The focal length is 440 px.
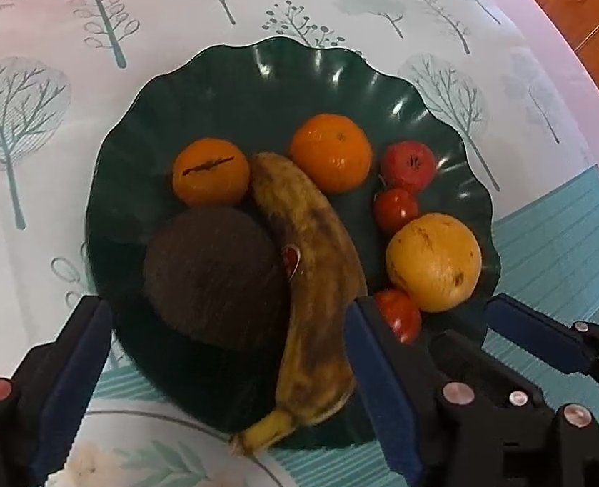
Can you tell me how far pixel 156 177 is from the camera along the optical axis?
22.4 cm

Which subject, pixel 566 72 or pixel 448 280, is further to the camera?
pixel 566 72

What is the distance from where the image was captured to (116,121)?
0.241 metres

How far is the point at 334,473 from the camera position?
22.0 centimetres

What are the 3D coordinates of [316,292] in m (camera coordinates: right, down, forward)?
(0.007, 0.020, 0.182)

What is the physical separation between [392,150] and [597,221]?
0.825ft

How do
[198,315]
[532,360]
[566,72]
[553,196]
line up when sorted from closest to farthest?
[198,315] < [532,360] < [553,196] < [566,72]

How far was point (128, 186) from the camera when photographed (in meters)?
0.213

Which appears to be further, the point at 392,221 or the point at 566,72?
the point at 566,72

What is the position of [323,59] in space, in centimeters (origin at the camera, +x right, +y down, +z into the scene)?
(1.8, -12.0, 27.2)

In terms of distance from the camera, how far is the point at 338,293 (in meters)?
0.181

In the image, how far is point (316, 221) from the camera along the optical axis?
0.659ft

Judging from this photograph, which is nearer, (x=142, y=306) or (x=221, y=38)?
(x=142, y=306)

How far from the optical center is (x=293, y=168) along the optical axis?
22.4cm

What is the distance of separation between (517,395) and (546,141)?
0.304 metres

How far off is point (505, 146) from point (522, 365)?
174 millimetres

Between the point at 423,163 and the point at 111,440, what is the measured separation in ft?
0.766

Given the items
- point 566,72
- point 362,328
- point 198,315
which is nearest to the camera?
point 362,328

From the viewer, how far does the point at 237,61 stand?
252 mm

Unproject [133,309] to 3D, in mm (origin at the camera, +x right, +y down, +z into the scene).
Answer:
(-76, 32, 192)

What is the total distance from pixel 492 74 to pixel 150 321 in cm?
35.8

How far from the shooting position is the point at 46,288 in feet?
0.664

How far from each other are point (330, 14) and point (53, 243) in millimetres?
270
